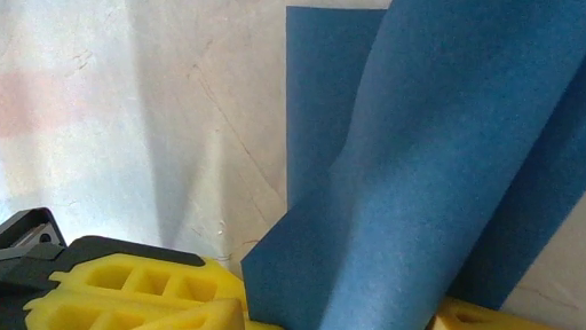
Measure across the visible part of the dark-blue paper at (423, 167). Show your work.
Real size ~ 6.2 cm
Edges: (287, 66), (537, 252)
Apparent size = sqrt((537 - 287)**2 + (252 - 66)**2) = 312 px
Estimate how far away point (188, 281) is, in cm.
12.7
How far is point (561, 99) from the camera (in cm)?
6.4
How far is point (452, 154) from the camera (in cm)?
6.7
